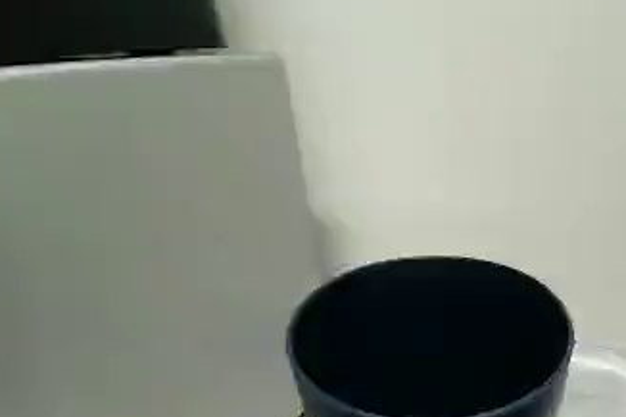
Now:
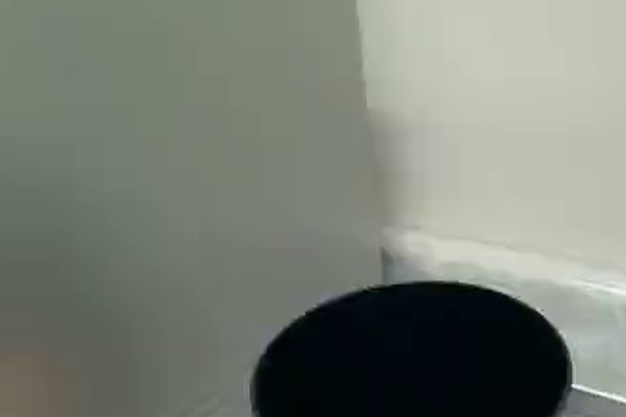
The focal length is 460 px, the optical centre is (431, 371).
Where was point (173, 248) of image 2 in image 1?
[178, 335]
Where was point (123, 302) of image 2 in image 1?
[147, 373]
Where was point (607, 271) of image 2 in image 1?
hidden
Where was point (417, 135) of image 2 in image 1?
[354, 232]
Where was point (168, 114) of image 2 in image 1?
[177, 255]
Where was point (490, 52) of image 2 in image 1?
[400, 181]
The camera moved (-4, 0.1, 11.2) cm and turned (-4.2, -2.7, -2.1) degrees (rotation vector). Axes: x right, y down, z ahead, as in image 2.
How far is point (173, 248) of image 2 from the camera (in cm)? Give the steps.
Same point in image 1: (178, 335)
Lens distortion: small
With the camera's turn undone = (178, 335) rotated by (4.2, 2.7, 2.1) degrees = (205, 293)
Shift in y = 293 - 248 = 45 px
Pixels from centre = 293 - 371 = -78 px
Depth = (focal length * move down - pixels from centre * move ahead) / shift = (460 * 0.1 - (-78) * 11.2) / 45 = (46 - (-873.6)) / 45 = 919.6 / 45 = 20.4 cm
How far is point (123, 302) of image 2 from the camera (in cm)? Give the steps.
Same point in image 1: (147, 373)
Lens distortion: small
With the camera's turn undone = (147, 373) rotated by (4.2, 2.7, 2.1) degrees = (176, 330)
Shift in x = 176 - 123 = 53 px
Pixels from centre = 176 - 431 = -255 px
Depth = (focal length * move right - pixels from centre * move ahead) / shift = (460 * (-4) - (-255) * 11.2) / 53 = (-1840 - (-2856)) / 53 = 1016 / 53 = 19.2 cm
